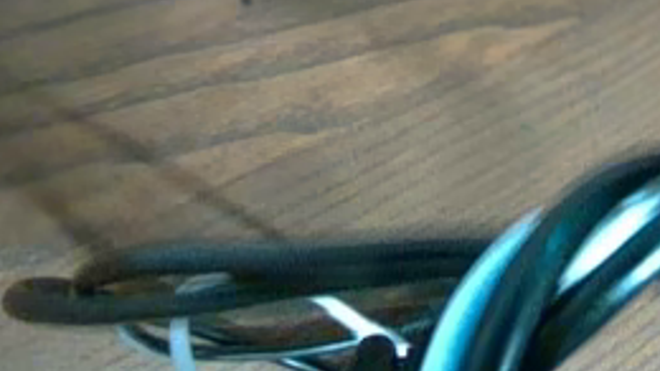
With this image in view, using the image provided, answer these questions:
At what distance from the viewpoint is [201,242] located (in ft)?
0.800

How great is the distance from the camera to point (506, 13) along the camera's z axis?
284 mm

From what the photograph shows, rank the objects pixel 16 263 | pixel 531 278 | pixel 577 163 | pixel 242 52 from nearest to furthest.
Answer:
pixel 531 278, pixel 16 263, pixel 242 52, pixel 577 163

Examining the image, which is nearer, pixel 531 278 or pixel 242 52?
pixel 531 278

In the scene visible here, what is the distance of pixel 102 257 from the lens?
236 mm

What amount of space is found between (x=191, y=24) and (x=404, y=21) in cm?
7.0

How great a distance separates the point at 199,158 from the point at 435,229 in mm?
75

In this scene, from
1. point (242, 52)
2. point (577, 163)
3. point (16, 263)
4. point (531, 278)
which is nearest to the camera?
point (531, 278)

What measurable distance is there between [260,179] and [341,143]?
0.091ft

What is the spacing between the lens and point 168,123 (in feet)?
0.813

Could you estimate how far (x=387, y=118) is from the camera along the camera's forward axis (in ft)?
0.870

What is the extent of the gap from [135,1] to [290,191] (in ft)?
0.241

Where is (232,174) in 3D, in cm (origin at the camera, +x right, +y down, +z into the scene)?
(-2.8, -0.4, 24.9)

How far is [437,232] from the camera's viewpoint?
0.859 feet

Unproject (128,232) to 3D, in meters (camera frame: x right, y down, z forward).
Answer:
(-0.054, 0.012, 0.239)

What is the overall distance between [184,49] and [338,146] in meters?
0.055

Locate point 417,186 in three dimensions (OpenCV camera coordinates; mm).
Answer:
(28, 0, 263)

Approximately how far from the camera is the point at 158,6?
0.254 m

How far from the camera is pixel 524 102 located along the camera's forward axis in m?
0.279

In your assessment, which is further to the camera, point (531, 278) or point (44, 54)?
point (44, 54)

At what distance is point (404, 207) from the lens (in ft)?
0.856

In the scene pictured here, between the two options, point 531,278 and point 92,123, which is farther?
point 92,123
